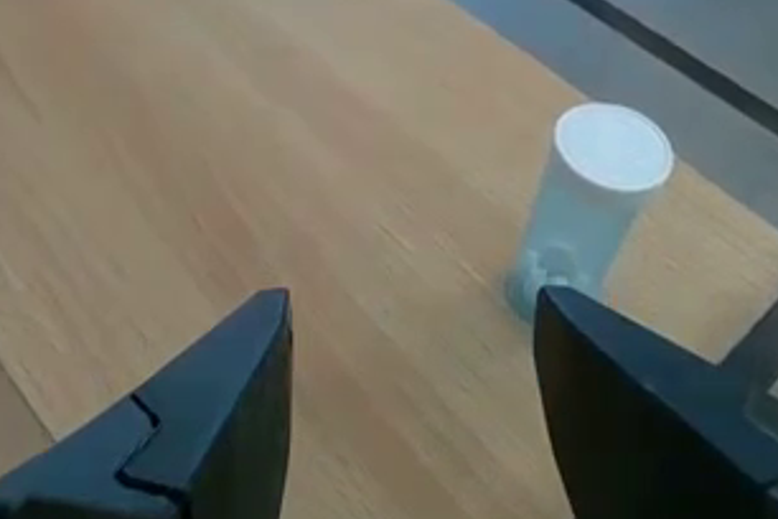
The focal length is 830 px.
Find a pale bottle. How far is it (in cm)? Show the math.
Location: (601, 204)
Edges: (534, 200), (629, 229)
Size in the image = sqrt((629 - 534)**2 + (229 - 200)**2) = 99 px
Actual size ~ 2.2 cm
Distance = focal length * actual size / size in the image = 830 * 2.2 / 99 = 18.4 cm
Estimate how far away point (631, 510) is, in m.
0.079
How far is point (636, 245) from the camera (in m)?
0.239
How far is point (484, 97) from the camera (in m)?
0.275
